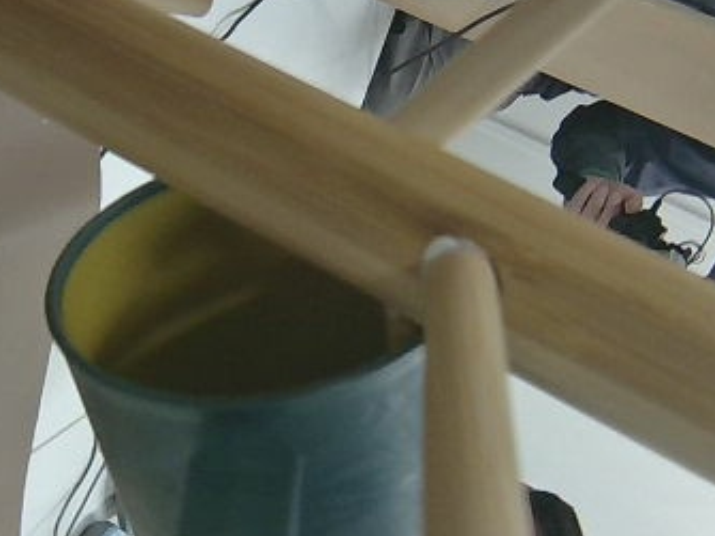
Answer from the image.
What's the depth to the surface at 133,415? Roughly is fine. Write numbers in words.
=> one hundred forty-two millimetres
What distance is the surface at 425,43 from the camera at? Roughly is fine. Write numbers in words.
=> one thousand one hundred seventy-nine millimetres
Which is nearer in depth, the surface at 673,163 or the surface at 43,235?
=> the surface at 43,235
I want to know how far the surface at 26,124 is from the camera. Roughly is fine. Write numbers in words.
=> four hundred forty-four millimetres
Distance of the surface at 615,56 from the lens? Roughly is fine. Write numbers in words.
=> nine hundred sixty-four millimetres
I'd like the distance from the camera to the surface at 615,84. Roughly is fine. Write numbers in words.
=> nine hundred seventy-four millimetres
